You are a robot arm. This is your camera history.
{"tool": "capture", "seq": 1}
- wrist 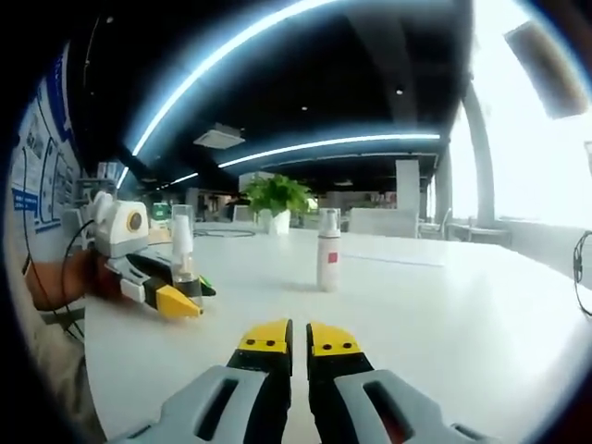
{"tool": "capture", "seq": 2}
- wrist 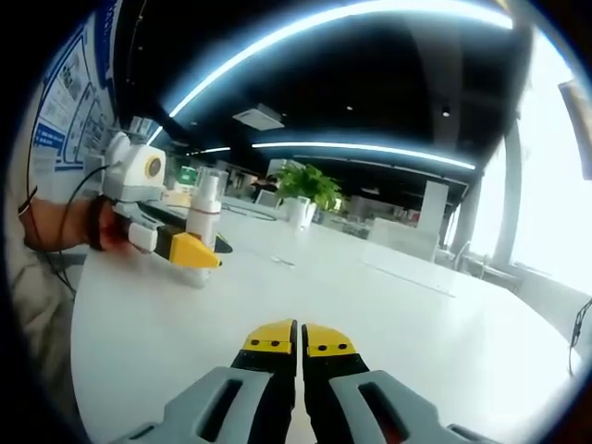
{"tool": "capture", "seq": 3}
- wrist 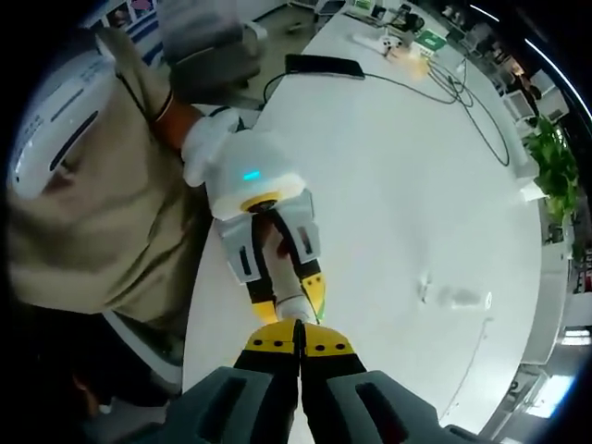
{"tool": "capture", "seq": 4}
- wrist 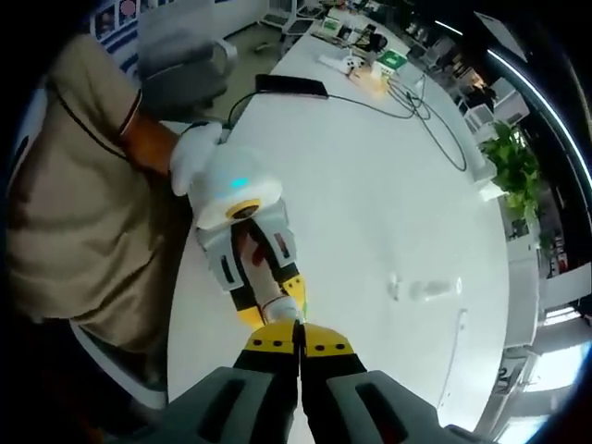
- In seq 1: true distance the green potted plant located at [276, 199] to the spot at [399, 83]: 8 ft.
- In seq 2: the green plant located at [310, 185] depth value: 3 ft.
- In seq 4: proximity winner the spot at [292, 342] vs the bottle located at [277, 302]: The spot at [292, 342].
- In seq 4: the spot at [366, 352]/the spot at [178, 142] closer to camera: The spot at [178, 142].
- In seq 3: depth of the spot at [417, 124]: 1 ft.
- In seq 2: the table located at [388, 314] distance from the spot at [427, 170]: 16 ft.
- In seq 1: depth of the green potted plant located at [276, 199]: 3 ft.
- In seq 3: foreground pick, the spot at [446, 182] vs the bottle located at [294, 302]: The bottle located at [294, 302].
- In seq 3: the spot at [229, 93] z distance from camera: 3 ft.
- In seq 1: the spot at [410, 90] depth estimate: 7 ft.
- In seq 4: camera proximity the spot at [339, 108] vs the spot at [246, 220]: The spot at [246, 220].
